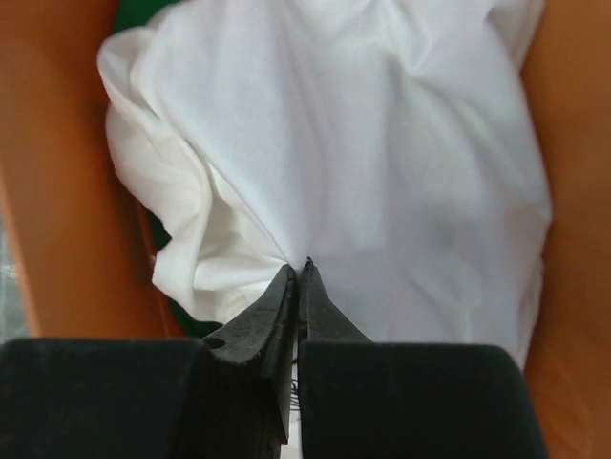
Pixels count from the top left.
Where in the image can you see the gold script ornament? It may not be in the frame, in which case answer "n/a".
n/a
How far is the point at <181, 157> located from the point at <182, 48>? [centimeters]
5.1
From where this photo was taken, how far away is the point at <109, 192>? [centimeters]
21.3
